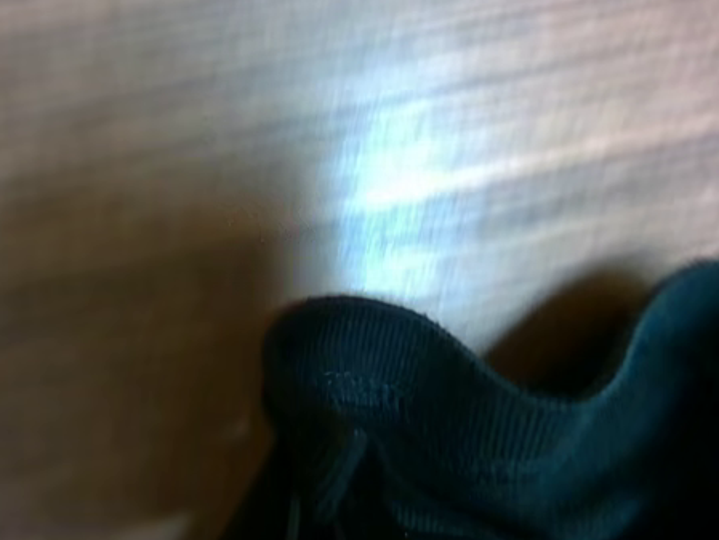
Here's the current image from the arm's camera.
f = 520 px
Distance of the surface at (266, 137) from the lens? A rough figure will do. Use a full sentence. In this image, the depth of the surface at (266, 137) is roughly 4 in.
Depth reading at the surface at (657, 207)? A rough figure will do. Use a full sentence. The z-distance from the camera to the surface at (657, 207) is 4 in.
Measure the straight-line distance from the surface at (514, 367) to the surface at (56, 50). A rough figure will do. Use a full sentence. A straight line from the surface at (514, 367) to the surface at (56, 50) would be 4 in long.
So how far away from us is the surface at (343, 16) in this picture? A rough figure will do. Use a full sentence. From the viewpoint of this photo, the surface at (343, 16) is 4 in away.
Find the depth of the surface at (397, 465). A rough figure will do. Use a full sentence. From where the picture was taken, the surface at (397, 465) is about 4 in away.
